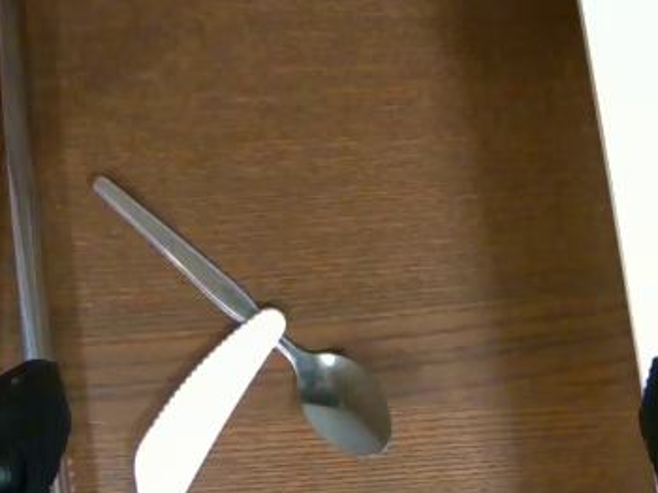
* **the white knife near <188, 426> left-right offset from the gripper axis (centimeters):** left: 6.0
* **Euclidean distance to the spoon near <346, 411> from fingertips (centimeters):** 12.4
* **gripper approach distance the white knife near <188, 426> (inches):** 3.3
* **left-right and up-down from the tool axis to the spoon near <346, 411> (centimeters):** left: 0.4, down: 9.3
